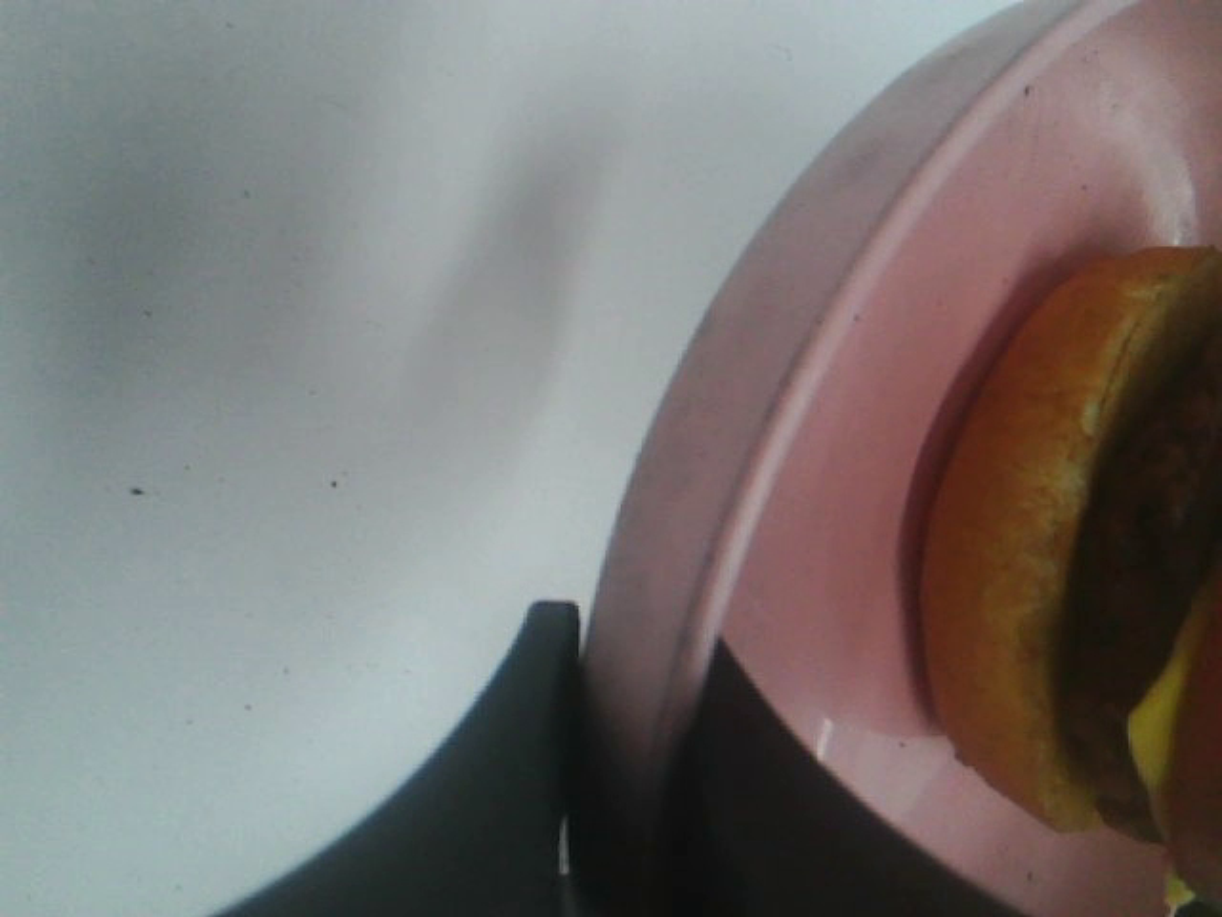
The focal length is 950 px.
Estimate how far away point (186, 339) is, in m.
0.185
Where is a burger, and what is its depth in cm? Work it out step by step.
Location: (1072, 564)
Edge pixels: (1071, 277), (1071, 830)
Size in pixels = 830 - 277 = 553 px
Actual size ~ 8.0 cm
Distance = focal length * actual size / size in pixels = 950 * 8.0 / 553 = 13.7 cm
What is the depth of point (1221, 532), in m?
0.122
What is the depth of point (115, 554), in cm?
18.5
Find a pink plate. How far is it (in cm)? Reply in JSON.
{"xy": [1054, 142], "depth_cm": 13.5}
